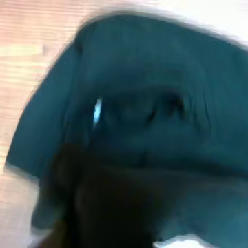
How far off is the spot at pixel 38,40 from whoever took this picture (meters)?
approx. 0.253 m
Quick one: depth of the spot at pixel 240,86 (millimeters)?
approx. 255 mm
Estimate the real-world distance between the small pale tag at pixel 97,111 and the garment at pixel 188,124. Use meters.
approx. 0.099 m
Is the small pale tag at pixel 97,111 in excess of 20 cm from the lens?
yes
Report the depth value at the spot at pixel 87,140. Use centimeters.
approx. 24.8 cm
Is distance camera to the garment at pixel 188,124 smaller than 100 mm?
no
